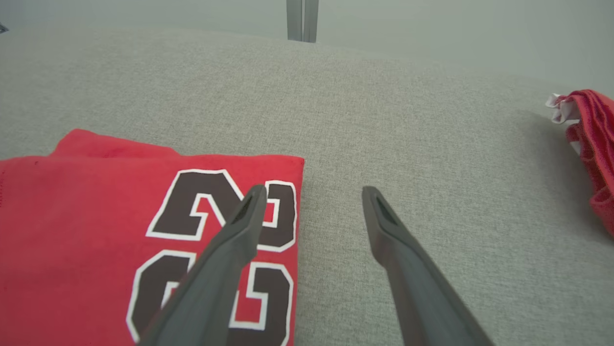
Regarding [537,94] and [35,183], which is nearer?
[35,183]

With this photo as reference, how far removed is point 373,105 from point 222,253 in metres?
0.225

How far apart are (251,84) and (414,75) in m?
0.200

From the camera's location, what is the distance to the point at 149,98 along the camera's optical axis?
0.804 feet

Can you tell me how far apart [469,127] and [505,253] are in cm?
12.8

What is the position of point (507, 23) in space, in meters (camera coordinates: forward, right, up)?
(0.525, 0.453, 0.337)

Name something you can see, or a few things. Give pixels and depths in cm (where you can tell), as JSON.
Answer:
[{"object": "red cloth", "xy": [591, 144]}, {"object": "garment", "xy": [90, 232], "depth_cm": 12.4}]

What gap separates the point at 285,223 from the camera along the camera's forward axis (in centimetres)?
13.5

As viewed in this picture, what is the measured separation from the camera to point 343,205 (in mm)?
181

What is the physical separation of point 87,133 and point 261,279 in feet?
0.621

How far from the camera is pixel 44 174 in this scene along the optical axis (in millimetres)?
146

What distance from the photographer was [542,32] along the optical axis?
52.4cm

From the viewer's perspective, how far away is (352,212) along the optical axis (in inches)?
6.99

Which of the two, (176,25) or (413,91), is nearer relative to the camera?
(413,91)

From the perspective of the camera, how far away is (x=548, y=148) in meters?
0.231

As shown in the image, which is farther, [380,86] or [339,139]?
[380,86]

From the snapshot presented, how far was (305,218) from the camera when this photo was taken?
0.174 meters

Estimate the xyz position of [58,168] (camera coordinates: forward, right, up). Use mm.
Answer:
(147, -161, 3)
